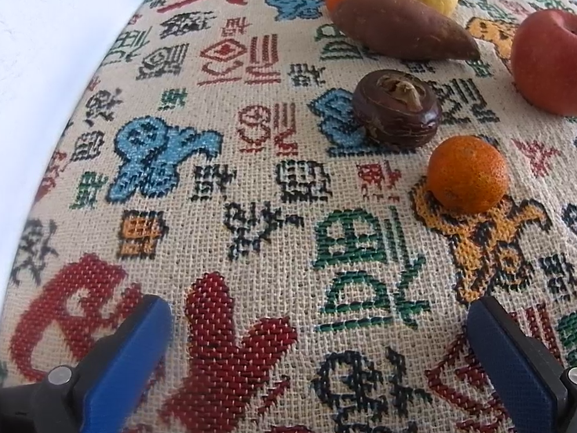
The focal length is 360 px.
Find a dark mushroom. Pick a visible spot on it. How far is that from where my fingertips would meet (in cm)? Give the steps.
Where the fingertips would meet: at (315, 291), depth ≈ 13.1 cm
Dark mushroom: at (399, 111), depth ≈ 14.4 cm
Ahead = object depth - fingertip depth = 14.4 - 13.1 = 1.3 cm
Right of the fingertips ≈ 3.5 cm
Down from the fingertips ≈ -7.1 cm
Straight-line distance = √(ahead² + right² + down²) = √(1.3² + 3.5² + (-7.1)²) = 8.0 cm
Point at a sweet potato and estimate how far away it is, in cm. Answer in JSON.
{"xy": [393, 24], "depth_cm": 18.4}
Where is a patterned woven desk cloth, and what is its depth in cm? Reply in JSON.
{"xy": [318, 417], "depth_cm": 9.2}
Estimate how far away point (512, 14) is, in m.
0.268
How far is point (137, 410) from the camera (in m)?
0.090
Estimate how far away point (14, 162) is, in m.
0.127
